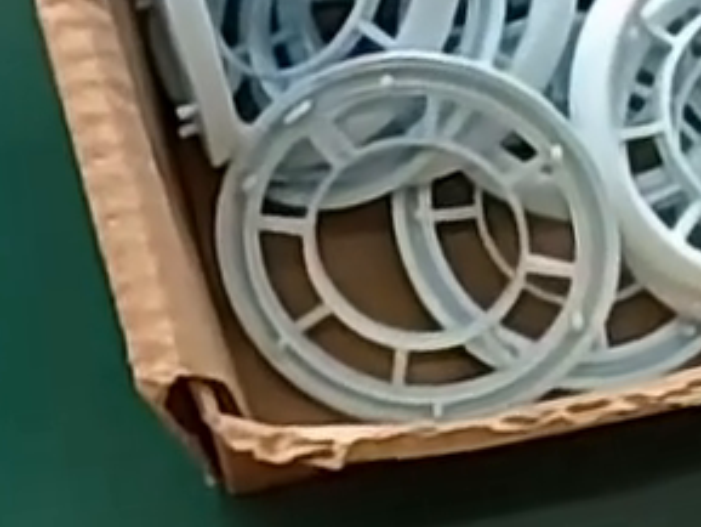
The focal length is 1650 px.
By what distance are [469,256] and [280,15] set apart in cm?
5.0

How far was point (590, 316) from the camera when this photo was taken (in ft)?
0.786

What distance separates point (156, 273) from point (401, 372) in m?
0.071

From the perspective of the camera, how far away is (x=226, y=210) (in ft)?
0.793

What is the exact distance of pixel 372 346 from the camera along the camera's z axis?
24.9 cm

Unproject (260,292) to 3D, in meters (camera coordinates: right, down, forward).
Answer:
(-0.013, 0.004, 0.247)

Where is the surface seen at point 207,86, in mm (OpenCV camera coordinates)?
(-19, -23, 213)

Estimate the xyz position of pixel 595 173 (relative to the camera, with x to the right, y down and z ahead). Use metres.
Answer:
(0.035, -0.013, 0.233)

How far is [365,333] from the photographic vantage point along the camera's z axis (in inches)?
9.76

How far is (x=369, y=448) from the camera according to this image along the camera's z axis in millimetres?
190

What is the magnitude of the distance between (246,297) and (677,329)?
2.61 inches

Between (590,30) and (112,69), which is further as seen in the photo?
(590,30)

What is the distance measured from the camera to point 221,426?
7.43 inches

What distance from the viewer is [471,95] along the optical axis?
231 mm

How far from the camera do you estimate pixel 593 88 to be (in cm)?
23.7

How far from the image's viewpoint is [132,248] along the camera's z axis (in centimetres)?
18.8

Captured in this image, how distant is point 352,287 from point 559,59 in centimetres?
4.7

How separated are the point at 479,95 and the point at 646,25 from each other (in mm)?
30

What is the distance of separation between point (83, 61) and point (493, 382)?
8.6 centimetres

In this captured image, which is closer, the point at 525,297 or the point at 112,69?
the point at 112,69
